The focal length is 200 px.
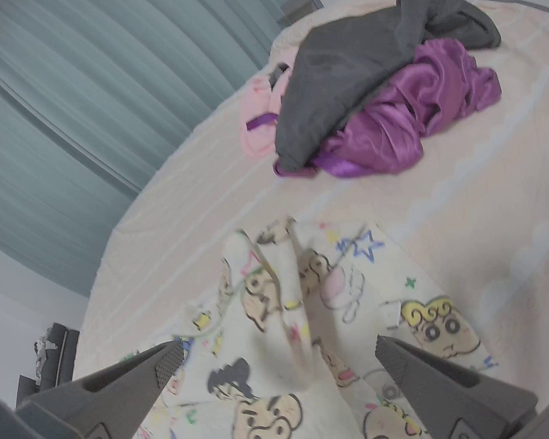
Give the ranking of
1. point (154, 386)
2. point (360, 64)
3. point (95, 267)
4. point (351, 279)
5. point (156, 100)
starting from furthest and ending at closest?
point (95, 267) > point (156, 100) > point (360, 64) > point (351, 279) > point (154, 386)

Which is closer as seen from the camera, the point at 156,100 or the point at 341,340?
the point at 341,340

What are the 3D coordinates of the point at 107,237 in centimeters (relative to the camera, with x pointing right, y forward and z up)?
(-144.2, 146.8, -12.0)

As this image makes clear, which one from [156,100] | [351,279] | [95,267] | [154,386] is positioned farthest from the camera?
[95,267]

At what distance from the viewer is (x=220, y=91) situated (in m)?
1.248

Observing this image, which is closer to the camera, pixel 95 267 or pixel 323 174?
pixel 323 174

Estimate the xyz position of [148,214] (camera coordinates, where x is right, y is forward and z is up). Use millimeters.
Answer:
(-432, 640, 23)

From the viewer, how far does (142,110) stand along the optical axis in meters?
1.134

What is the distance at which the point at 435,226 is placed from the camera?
12.1 cm

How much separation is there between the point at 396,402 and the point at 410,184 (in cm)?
15.5

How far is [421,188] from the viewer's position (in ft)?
0.468

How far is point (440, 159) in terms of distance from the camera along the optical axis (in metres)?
0.144

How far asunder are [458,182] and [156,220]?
2.017 ft

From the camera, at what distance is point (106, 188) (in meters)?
1.289

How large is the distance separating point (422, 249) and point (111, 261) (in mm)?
1026

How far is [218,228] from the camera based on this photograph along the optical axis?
286 mm

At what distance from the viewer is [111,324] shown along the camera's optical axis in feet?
1.236

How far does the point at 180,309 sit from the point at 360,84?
33.0 centimetres

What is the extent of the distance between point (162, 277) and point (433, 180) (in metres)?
0.390

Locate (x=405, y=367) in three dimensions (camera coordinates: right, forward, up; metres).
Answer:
(0.050, 0.057, -0.055)

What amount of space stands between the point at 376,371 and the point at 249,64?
1616 mm

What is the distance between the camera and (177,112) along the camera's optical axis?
4.014 feet

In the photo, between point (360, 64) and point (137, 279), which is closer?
point (360, 64)
